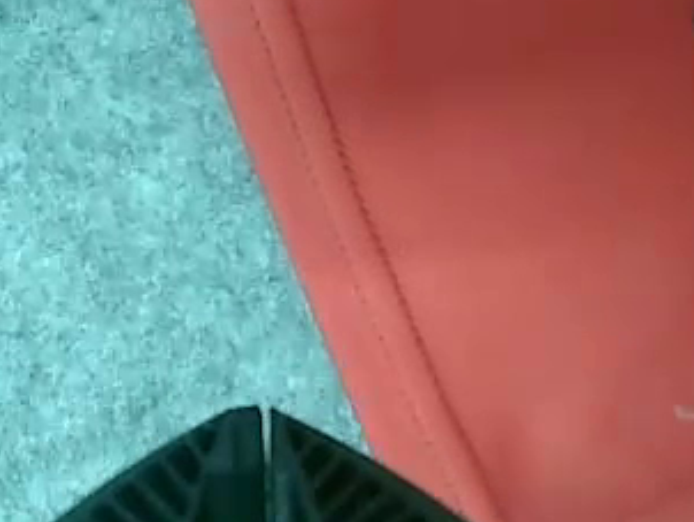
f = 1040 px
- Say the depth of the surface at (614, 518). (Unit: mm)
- Around 187 millimetres
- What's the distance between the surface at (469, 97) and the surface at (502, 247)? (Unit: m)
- Around 0.026 metres
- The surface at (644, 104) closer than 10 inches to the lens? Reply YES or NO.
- YES
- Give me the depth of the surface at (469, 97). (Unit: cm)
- Around 17.7 centimetres
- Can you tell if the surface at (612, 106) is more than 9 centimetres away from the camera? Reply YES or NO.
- YES
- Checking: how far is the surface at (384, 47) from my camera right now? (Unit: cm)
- Around 17.7 centimetres
